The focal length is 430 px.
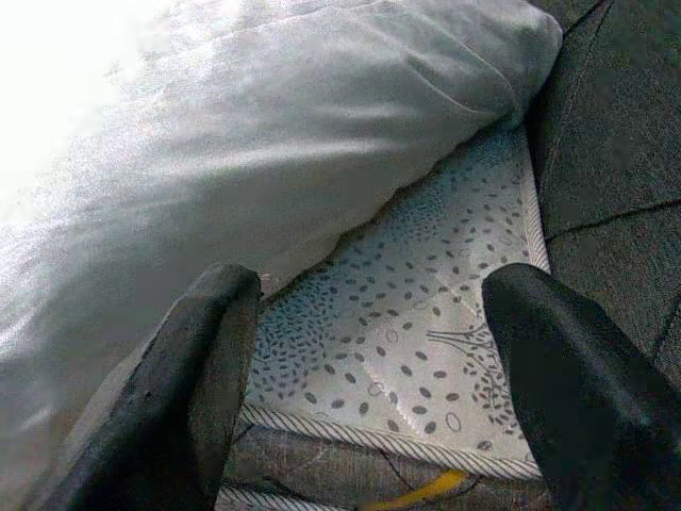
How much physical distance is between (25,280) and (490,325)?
16.6 centimetres

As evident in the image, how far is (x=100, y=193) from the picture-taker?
0.180 metres

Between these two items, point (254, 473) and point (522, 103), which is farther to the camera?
point (522, 103)

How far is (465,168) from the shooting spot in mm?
424

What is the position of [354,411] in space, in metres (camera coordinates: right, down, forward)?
(0.008, 0.095, 0.261)

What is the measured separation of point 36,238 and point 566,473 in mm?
188

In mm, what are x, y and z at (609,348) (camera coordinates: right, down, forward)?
(40, 15, 66)

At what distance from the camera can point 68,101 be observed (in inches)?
7.91

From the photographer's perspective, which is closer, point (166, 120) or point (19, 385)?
point (19, 385)

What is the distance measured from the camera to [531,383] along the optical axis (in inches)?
3.22

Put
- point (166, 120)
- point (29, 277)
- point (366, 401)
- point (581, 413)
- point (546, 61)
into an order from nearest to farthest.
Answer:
point (581, 413) < point (29, 277) < point (166, 120) < point (366, 401) < point (546, 61)

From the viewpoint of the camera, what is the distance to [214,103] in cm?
21.7

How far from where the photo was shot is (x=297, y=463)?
0.846 feet

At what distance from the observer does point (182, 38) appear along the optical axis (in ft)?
0.765

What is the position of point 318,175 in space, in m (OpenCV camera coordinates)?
(-0.013, -0.044, 0.248)

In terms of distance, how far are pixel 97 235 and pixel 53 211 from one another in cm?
1.9

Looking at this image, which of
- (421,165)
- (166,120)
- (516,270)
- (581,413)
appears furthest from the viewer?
(421,165)

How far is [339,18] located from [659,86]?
0.636 feet

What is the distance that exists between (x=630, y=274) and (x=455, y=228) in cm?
14.3

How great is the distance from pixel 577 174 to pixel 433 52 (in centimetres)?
14.4

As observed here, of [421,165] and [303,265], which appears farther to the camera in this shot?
[421,165]

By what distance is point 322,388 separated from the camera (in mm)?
269

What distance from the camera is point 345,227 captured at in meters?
0.310
